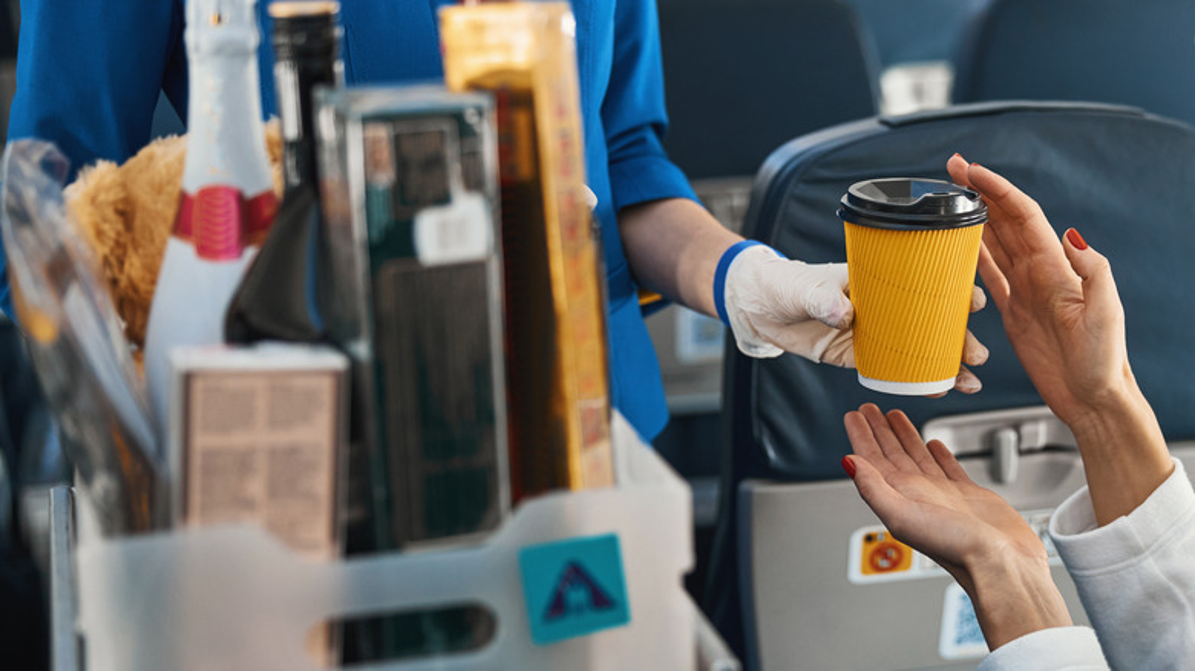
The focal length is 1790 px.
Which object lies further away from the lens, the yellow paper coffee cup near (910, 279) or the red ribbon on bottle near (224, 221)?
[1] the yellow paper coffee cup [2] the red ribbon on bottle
[1]
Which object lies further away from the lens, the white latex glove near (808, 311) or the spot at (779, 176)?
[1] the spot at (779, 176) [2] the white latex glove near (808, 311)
[1]
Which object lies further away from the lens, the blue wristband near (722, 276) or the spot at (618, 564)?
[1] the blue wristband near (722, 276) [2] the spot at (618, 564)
[1]
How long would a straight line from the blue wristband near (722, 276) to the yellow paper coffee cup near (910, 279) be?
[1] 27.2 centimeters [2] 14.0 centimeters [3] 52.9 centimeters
[2]
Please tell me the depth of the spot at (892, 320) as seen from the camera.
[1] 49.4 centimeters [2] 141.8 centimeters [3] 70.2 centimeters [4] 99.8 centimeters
[4]
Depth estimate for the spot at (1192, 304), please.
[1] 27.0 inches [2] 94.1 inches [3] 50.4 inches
[3]
